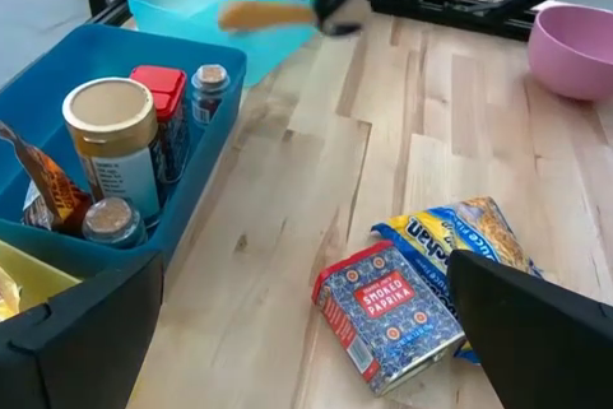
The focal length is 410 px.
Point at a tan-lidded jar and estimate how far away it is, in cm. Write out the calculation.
Pixel: (108, 108)
Opposite edges: (103, 78), (123, 197)
Size in pixels = √((123 − 103)² + (197 − 78)²) = 121 px
Physical size ≈ 8.6 cm
Distance = focal length × physical size / size in pixels = 410 × 8.6 / 121 = 29.1 cm
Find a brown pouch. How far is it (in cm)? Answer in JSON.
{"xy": [57, 203], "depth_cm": 27.6}
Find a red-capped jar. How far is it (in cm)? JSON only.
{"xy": [162, 79], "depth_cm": 34.8}
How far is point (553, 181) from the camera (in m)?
0.419
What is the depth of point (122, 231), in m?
0.276
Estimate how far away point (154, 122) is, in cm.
28.9
